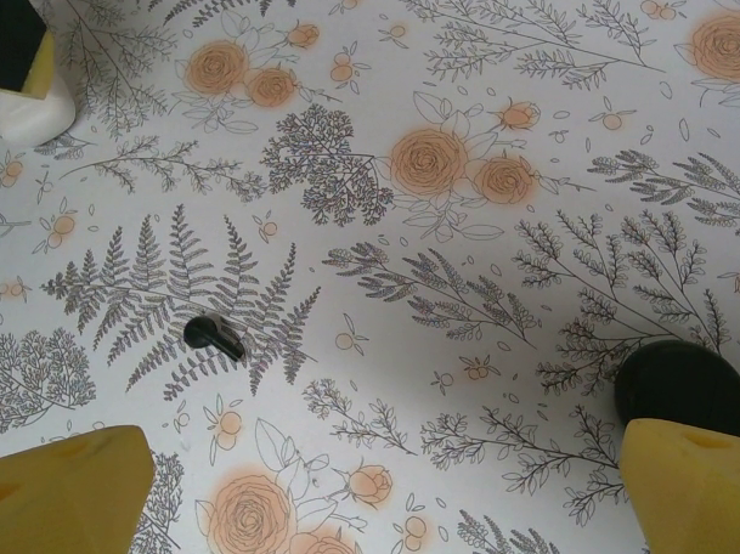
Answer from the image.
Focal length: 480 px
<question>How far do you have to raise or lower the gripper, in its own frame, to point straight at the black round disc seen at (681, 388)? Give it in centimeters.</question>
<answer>5.4 centimeters down</answer>
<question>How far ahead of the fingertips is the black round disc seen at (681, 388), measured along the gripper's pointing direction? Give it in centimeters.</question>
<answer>8.0 centimeters</answer>
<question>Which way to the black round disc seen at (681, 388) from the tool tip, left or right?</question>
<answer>right</answer>
